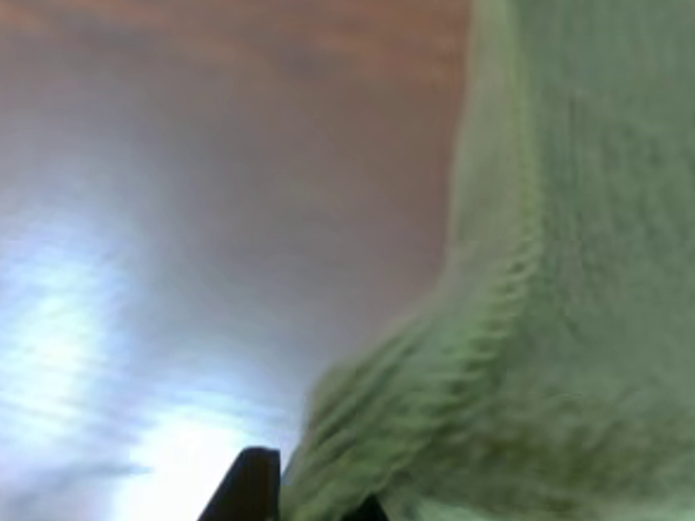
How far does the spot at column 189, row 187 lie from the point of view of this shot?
Maybe 310mm.
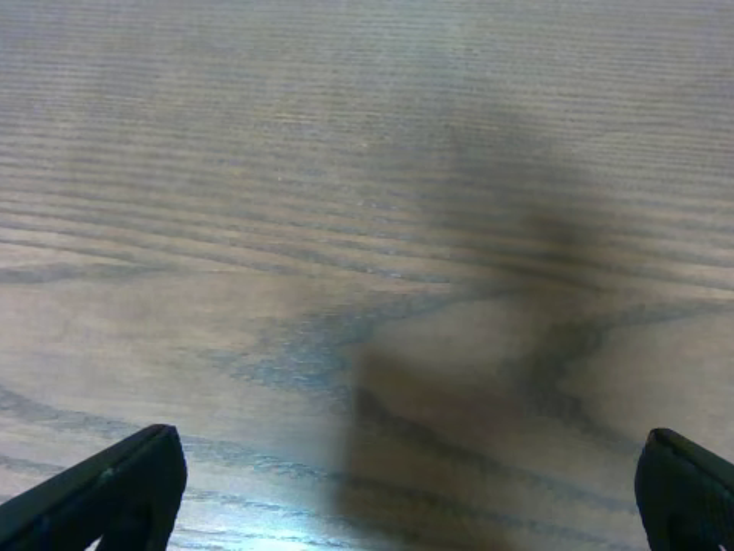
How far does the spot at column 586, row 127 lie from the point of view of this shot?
Maybe 221mm.
